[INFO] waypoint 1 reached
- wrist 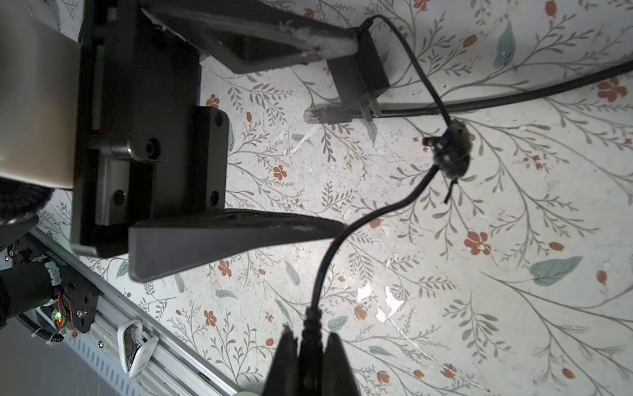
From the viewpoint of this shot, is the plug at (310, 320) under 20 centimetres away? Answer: yes
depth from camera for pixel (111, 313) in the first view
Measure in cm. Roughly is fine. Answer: 42
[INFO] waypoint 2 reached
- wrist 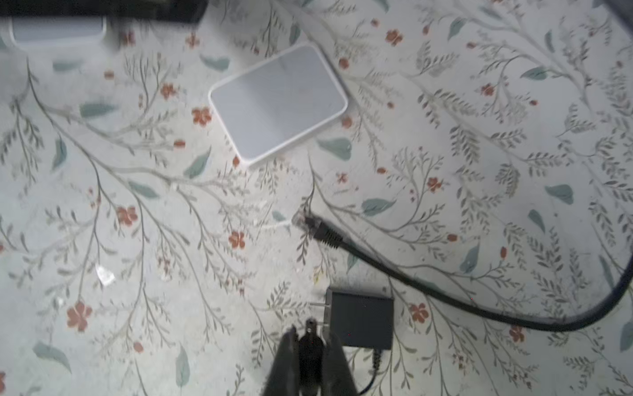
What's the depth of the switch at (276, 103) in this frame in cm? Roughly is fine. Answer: 24
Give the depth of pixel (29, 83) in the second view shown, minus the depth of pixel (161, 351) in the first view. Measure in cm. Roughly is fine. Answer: -15
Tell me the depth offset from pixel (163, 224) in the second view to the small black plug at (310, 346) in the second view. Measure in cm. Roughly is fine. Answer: -15
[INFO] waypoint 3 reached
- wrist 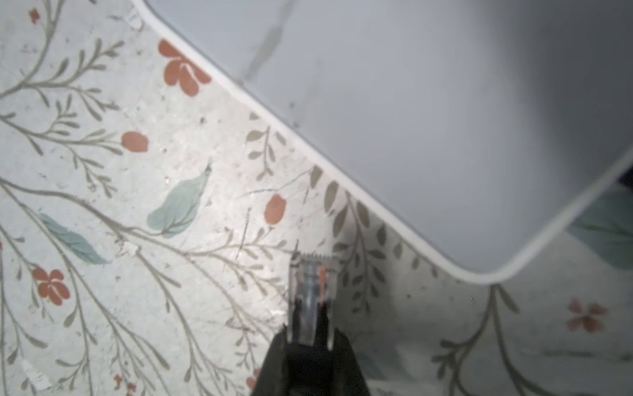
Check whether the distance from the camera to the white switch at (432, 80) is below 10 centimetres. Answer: yes
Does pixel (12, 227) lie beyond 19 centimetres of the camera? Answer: no
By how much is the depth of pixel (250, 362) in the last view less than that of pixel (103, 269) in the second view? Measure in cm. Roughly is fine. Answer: 12
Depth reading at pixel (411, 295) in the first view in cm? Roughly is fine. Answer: 26
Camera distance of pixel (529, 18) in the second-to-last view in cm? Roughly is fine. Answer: 32
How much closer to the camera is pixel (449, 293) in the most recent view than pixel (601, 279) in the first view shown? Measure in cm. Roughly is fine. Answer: 12
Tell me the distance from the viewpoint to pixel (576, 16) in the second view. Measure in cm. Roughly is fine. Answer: 33
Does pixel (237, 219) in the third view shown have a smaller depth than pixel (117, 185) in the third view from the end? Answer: yes
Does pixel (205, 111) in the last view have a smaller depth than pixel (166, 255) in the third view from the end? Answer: yes
